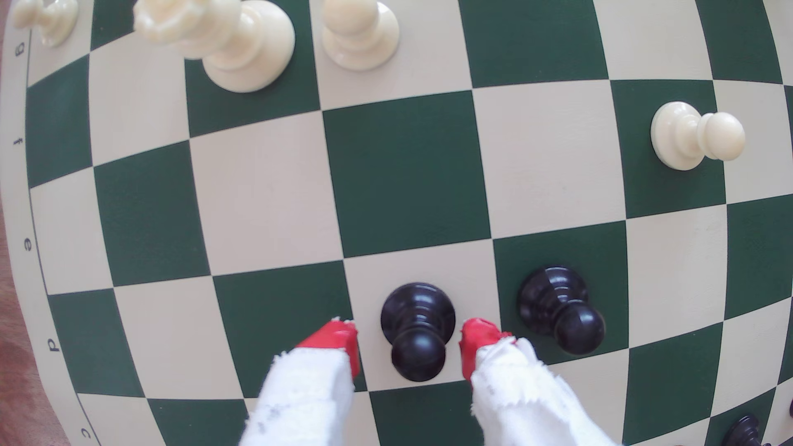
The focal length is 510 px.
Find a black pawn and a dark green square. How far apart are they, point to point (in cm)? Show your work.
Black pawn: at (414, 324), depth ≈ 10.8 cm
Dark green square: at (403, 143), depth ≈ 12.3 cm
Difference in the image plane ≈ 4.1 cm
Depth difference = 12.3 - 10.8 = 1.5 cm
Total distance = √(difference in the image plane² + depth difference²) = √(4.1² + 1.5²) = 4.4 cm
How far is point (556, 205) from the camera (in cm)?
12.5
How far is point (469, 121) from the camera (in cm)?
12.2
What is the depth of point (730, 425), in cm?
13.9
